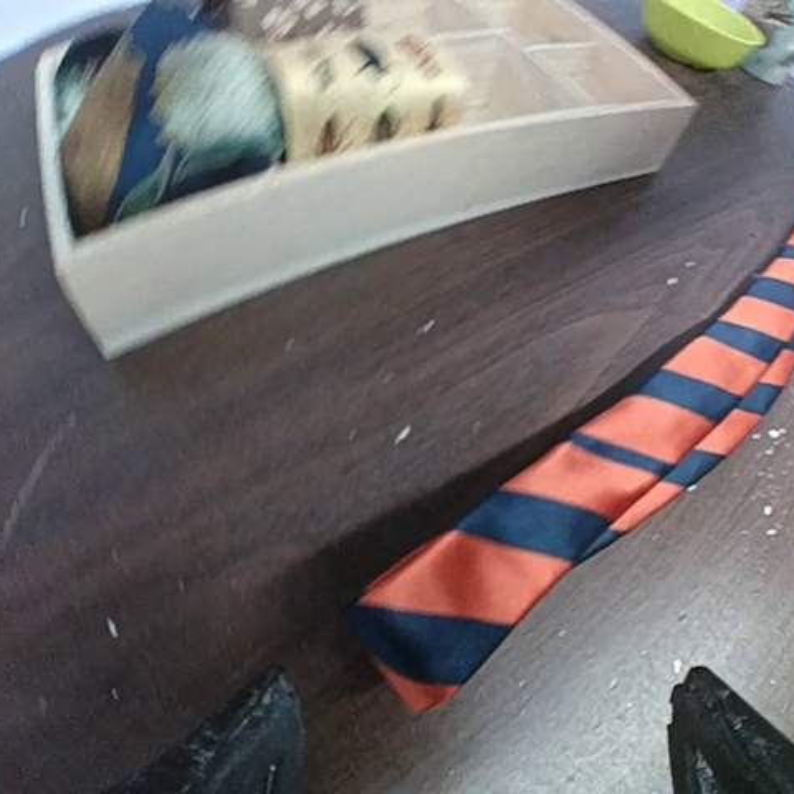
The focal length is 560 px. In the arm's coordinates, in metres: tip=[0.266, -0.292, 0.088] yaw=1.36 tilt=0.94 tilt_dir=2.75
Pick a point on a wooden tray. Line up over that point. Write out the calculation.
Wooden tray: at (571, 111)
Where the gripper would land: (442, 698)
Error right in the picture ≈ 0.043 m
Error up in the picture ≈ 0.228 m
Picture right, in the arm's axes = (cos(yaw), sin(yaw)) = (cos(1.36), sin(1.36)) = (0.209, 0.978)
Picture up, in the arm's axes = (-sin(yaw), cos(yaw)) = (-0.978, 0.209)
Move = error right × picture right + error up × picture up = 0.043 × (0.209, 0.978) + 0.228 × (-0.978, 0.209) = (-0.214, 0.090) m
New position = tip + move = (0.266, -0.292) + (-0.214, 0.090) = (0.052, -0.202) m
Distance to move = √((-0.214)² + 0.090²) = 0.232 m
Already lined up (within 0.02 m)? 0.232 ≥ 0.02, so no
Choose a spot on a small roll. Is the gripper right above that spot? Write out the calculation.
Small roll: at (354, 90)
Where the gripper would land: (442, 698)
Error right in the picture ≈ -0.047 m
Error up in the picture ≈ 0.176 m
Picture right, in the arm's axes = (cos(yaw), sin(yaw)) = (cos(1.36), sin(1.36)) = (0.209, 0.978)
Picture up, in the arm's axes = (-sin(yaw), cos(yaw)) = (-0.978, 0.209)
Move = error right × picture right + error up × picture up = -0.047 × (0.209, 0.978) + 0.176 × (-0.978, 0.209) = (-0.182, -0.009) m
New position = tip + move = (0.266, -0.292) + (-0.182, -0.009) = (0.084, -0.301) m
Distance to move = √((-0.182)² + (-0.009)²) = 0.182 m
Lined up (within 0.02 m)? 0.182 ≥ 0.02, so no
